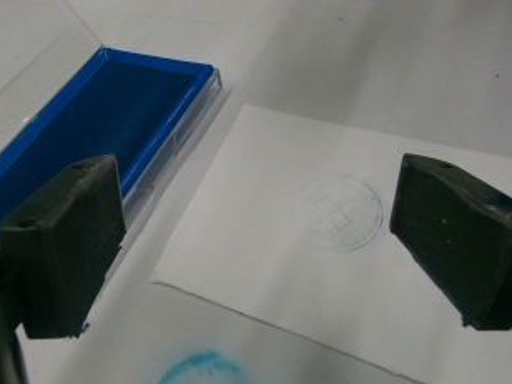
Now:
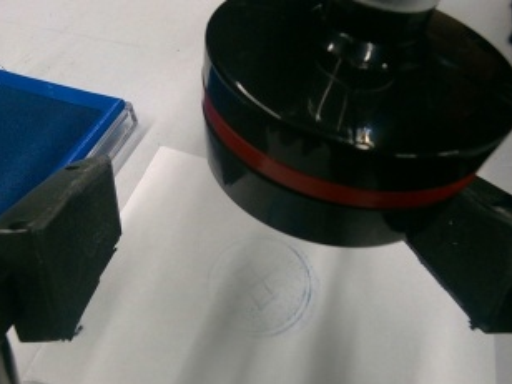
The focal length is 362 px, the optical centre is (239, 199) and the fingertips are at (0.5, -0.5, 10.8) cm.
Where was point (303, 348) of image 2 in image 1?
[377, 260]
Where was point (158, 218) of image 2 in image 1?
[246, 163]
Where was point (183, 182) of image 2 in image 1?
[266, 132]
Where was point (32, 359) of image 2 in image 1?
[155, 263]
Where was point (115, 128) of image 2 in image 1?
[205, 91]
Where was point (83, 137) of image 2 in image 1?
[180, 98]
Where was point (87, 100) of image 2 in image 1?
[180, 68]
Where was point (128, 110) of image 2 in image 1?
[216, 75]
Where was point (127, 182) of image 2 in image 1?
[216, 135]
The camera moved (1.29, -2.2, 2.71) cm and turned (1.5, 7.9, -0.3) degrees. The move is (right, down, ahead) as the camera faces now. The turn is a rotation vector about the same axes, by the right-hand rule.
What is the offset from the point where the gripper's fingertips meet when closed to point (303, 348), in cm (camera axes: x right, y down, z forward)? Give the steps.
In image 1: (377, 260)
Lens distortion: small
Without the rotation = (377, 260) rotated by (-1.5, -7.9, 0.3) degrees = (323, 268)
Parallax in y = 268 − 348 = -80 px
Pixels from centre = 268 − 199 = 69 px
Depth = (focal length × move down − pixels from centre × move ahead) / parallax = (362 × (-2.2) − 69 × 2.71) / (-80) = (-796.4 − 186.99) / (-80) = -983.39 / (-80) = 12.3 cm
Right of the camera = (x − centre x) × depth / focal length = (303 − 239) × 12.3 / 362 = 2.2 cm
Down from the camera = (y − centre y) × depth / focal length = (348 − 199) × 12.3 / 362 = 5.1 cm
From the fingertips = (right, down, depth) − fingertips = (2.2, 5.1, 12.3) − (0.5, -0.5, 10.8) = (1.7, 5.6, 1.5) cm
Between the fingers? no
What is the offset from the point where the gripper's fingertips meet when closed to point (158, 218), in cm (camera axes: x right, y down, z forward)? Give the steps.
In image 1: (246, 163)
Lens distortion: small
Without the rotation = (246, 163) rotated by (-1.5, -7.9, 0.3) degrees = (196, 172)
Parallax in y = 172 − 218 = -46 px
Pixels from centre = 172 − 199 = -27 px
Depth = (focal length × move down − pixels from centre × move ahead) / parallax = (362 × (-2.2) − (-27) × 2.71) / (-46) = (-796.4 − (-73.17)) / (-46) = -723.23 / (-46) = 15.7 cm
Right of the camera = (x − centre x) × depth / focal length = (158 − 239) × 15.7 / 362 = -3.5 cm
Down from the camera = (y − centre y) × depth / focal length = (218 − 199) × 15.7 / 362 = 0.8 cm
From the fingertips = (right, down, depth) − fingertips = (-3.5, 0.8, 15.7) − (0.5, -0.5, 10.8) = (-4.0, 1.3, 4.9) cm
Between the fingers? no
